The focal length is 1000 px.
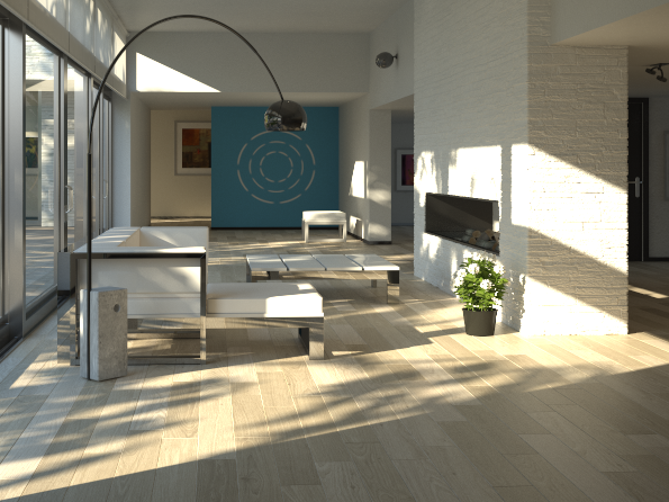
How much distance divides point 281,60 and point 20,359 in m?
9.02

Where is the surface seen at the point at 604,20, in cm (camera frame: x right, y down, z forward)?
(156, -134, 580)

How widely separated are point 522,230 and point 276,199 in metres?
11.1

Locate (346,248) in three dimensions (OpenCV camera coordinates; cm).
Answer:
(17, -4, 1392)

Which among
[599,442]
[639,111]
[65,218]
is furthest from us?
[639,111]

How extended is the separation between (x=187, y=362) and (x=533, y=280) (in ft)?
8.12

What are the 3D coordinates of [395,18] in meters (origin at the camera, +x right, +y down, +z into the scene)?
(0.76, -2.88, 12.25)

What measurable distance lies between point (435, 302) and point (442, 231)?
1.68m

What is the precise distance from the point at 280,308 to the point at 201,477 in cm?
224

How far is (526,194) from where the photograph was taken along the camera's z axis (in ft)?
22.3

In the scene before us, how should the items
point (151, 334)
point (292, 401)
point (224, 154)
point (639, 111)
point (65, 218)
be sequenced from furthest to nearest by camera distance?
point (224, 154), point (639, 111), point (65, 218), point (151, 334), point (292, 401)

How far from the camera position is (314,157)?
17745mm

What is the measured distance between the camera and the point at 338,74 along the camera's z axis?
46.8 feet

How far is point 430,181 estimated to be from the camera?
9.70 m

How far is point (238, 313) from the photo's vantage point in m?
5.85

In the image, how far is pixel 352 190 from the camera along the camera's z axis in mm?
16156

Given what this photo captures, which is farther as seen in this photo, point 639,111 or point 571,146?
point 639,111

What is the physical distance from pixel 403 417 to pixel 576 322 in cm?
263

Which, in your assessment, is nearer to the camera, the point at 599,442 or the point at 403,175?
the point at 599,442

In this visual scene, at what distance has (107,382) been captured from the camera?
17.3 feet

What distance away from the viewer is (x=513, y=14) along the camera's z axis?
22.9 feet

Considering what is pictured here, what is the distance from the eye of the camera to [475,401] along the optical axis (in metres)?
4.96

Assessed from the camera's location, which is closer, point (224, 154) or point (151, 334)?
point (151, 334)
